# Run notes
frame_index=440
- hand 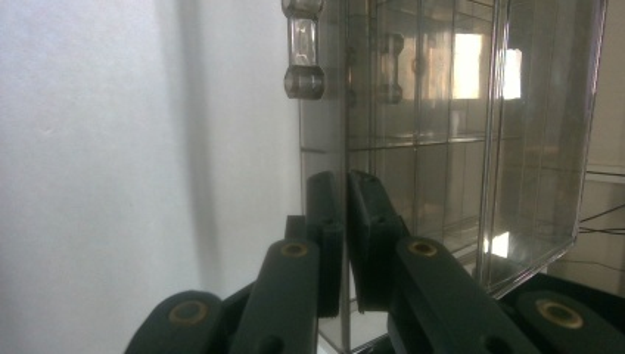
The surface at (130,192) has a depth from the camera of 15.7 centimetres.
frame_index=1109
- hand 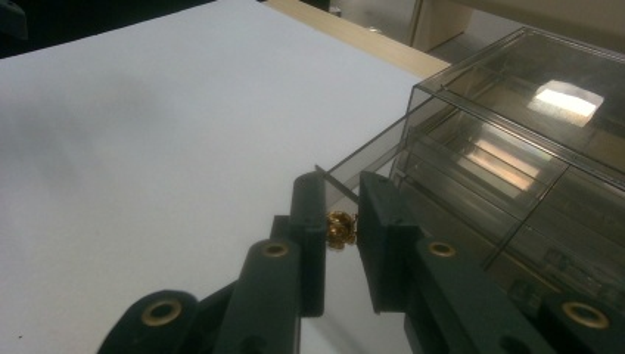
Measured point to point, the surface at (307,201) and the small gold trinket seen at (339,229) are 1.9 centimetres apart.
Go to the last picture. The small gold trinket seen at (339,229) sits 10.0 centimetres from the camera.
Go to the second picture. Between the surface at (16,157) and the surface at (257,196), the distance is 22.8 centimetres.
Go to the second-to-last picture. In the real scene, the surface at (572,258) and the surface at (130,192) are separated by 137.0 centimetres, point to point.
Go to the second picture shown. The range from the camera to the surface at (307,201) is 8.7 centimetres.
